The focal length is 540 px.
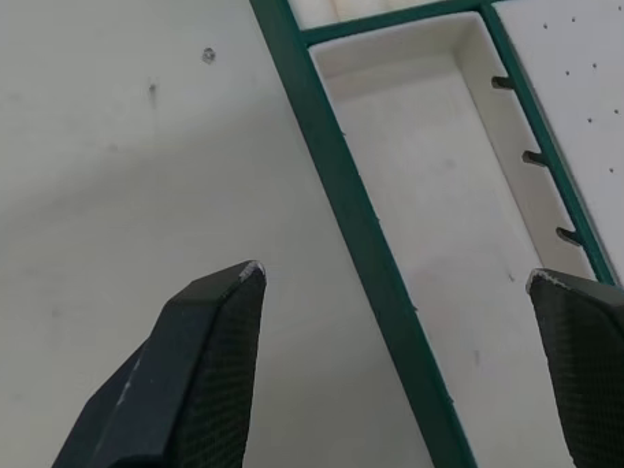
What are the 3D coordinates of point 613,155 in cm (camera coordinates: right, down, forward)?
(8.2, -2.2, 13.9)

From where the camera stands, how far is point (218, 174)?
14.1 centimetres

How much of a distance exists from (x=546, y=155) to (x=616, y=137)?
0.023 m

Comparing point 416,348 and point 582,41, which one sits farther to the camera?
point 582,41

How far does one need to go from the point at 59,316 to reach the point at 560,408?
0.108 meters

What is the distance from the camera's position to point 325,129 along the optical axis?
0.133m

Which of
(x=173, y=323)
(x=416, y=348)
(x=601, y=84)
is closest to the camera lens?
(x=173, y=323)

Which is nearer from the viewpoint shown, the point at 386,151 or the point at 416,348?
the point at 416,348

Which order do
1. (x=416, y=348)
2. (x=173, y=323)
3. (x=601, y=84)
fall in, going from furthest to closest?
(x=601, y=84) > (x=416, y=348) > (x=173, y=323)

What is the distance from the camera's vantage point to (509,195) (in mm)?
152

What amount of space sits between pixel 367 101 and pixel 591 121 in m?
0.062

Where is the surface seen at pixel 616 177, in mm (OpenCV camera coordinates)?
(82, -15, 138)

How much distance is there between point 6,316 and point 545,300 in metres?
0.115

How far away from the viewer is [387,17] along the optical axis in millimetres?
136

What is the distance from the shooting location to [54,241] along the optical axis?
13.0 centimetres

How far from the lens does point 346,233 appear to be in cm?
13.9

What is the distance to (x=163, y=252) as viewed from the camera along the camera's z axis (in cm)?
13.4

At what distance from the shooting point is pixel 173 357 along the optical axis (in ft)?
0.224

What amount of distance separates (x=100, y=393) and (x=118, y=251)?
7.1cm

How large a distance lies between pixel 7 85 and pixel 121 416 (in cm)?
10.7

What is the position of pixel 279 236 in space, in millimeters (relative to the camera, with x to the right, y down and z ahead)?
(-8, 1, 140)

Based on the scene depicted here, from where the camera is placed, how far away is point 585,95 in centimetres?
14.1

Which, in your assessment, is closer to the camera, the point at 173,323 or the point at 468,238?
the point at 173,323
